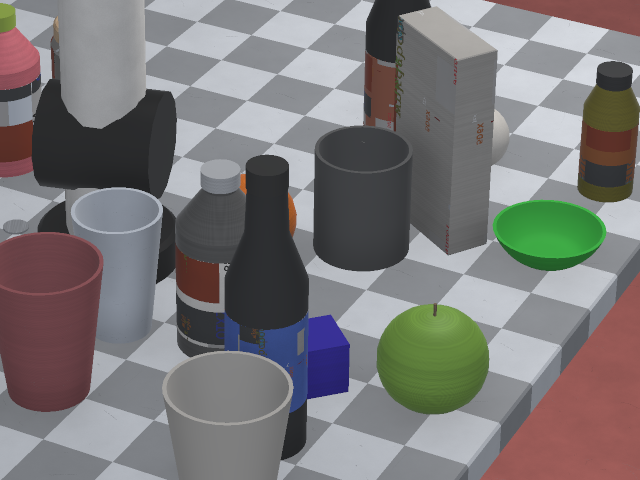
depth of the surface at [179, 91] (m):
2.35
depth of the coin @ [15, 226] (m):
2.14
depth of the mug @ [362, 198] (m):
2.05
depth of the cup @ [48, 318] (m):
1.86
depth of the surface at [487, 48] (m):
2.03
depth of the bowl @ [549, 233] (m):
2.13
the surface at [544, 202] depth estimate (m):
2.13
extra camera distance the surface at [6, 14] compared to the surface at [247, 477] (m):
0.39
